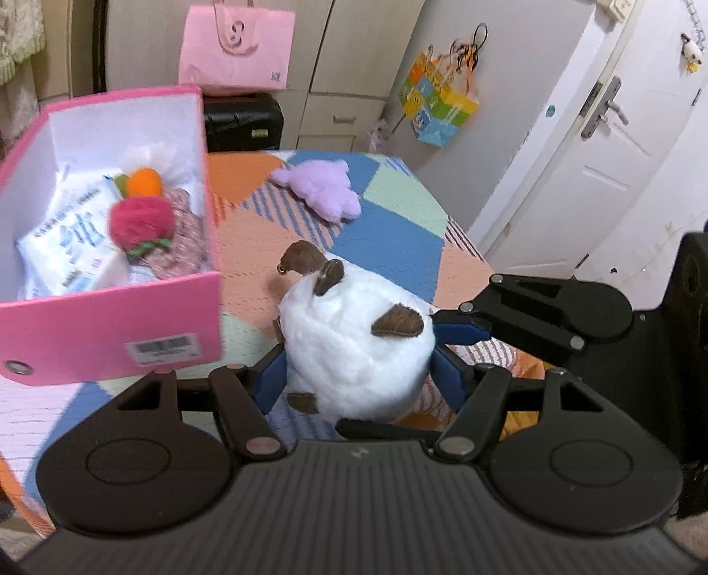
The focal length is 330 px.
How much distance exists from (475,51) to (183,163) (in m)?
0.904

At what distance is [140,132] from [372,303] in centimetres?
36.3

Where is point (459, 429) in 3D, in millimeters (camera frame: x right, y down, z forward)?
(22, 35, 64)

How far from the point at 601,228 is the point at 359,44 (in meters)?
1.301

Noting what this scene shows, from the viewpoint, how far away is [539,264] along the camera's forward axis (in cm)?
127.4

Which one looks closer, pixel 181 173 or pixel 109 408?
pixel 109 408

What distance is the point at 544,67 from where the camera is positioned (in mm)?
621

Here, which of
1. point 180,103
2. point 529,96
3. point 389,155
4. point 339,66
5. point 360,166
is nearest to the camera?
point 180,103

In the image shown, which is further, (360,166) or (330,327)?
(360,166)

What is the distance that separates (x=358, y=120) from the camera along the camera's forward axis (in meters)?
1.256

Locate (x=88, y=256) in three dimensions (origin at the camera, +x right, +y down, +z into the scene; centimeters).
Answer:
(-23.9, -1.4, 22.1)

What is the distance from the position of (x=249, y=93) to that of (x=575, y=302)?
3.265ft

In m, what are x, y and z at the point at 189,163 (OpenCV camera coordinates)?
(-0.194, -0.126, 0.332)

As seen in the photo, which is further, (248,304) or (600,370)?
(248,304)

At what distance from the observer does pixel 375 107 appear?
1236mm

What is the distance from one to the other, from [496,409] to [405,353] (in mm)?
62

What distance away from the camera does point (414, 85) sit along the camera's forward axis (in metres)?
0.932

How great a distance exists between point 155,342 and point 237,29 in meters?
0.901

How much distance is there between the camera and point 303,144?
123.5 cm

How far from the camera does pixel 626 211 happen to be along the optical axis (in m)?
1.168

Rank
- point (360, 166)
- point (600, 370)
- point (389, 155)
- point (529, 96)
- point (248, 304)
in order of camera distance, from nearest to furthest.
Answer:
point (600, 370) → point (248, 304) → point (360, 166) → point (529, 96) → point (389, 155)

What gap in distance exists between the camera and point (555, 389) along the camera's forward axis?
7.8 cm

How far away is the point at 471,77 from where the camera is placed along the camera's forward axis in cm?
82.3
